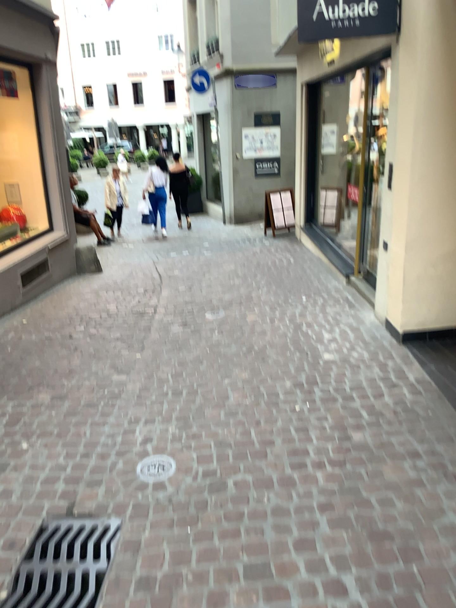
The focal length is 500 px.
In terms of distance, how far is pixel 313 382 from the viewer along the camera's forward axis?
11.3ft

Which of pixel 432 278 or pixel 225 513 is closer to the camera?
pixel 225 513

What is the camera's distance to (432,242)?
372cm

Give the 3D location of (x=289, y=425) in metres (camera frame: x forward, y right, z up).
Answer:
(2.91, 0.36, -0.74)

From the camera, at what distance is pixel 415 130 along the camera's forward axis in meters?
3.51

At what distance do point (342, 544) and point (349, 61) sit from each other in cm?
366

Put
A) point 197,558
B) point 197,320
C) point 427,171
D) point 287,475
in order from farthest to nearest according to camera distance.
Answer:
point 197,320 > point 427,171 > point 287,475 > point 197,558

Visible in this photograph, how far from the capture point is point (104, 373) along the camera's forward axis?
12.4ft

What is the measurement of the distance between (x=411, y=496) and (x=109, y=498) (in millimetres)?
1383

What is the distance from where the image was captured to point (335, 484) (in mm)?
2365

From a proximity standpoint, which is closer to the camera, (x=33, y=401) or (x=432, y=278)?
(x=33, y=401)

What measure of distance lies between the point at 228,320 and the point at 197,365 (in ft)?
3.59

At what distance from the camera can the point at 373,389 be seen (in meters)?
3.29

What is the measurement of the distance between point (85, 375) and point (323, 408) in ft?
5.81

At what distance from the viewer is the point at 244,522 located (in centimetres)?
216

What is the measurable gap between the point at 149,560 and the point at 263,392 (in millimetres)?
1514

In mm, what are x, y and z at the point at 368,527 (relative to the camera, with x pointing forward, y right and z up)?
(2080, 583, -950)

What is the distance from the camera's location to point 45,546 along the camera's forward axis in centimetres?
210

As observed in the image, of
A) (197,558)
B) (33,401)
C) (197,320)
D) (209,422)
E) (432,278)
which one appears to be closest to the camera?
(197,558)

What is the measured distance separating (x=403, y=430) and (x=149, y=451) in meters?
1.41

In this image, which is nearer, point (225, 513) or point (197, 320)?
point (225, 513)

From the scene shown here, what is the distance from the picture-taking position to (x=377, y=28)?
12.2ft

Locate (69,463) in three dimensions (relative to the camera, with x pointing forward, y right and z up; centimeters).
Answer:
(265, -83, -87)
